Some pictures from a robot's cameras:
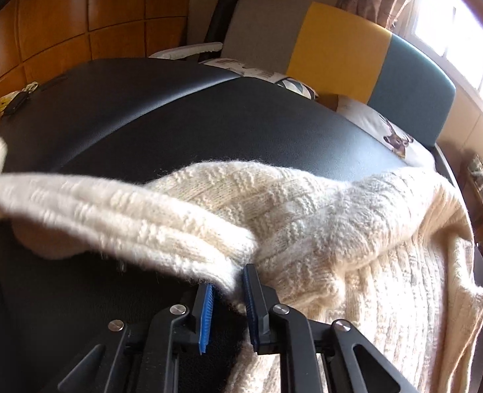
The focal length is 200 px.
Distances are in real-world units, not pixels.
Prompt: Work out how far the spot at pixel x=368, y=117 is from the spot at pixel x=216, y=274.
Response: 0.774 meters

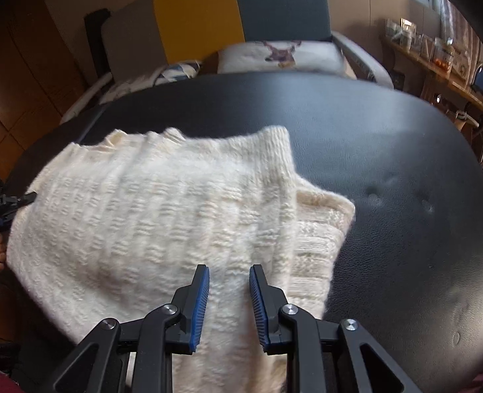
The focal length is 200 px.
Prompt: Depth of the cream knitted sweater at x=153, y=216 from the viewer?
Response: 0.157 meters

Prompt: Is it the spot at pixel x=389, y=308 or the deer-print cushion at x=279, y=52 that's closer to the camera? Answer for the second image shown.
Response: the spot at pixel x=389, y=308

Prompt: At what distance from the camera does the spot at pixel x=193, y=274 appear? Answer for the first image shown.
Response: 0.101 meters

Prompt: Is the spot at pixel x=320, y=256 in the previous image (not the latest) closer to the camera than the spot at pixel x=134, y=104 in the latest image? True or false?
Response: true

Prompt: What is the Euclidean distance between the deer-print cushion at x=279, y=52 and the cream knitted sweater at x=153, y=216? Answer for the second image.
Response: 0.688 meters

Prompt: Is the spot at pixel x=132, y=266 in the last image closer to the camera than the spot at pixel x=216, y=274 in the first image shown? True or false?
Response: false

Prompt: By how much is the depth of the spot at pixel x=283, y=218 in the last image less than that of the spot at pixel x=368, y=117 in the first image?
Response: 0.462 meters

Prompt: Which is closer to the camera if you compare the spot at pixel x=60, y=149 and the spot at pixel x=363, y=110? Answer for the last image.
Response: the spot at pixel x=363, y=110

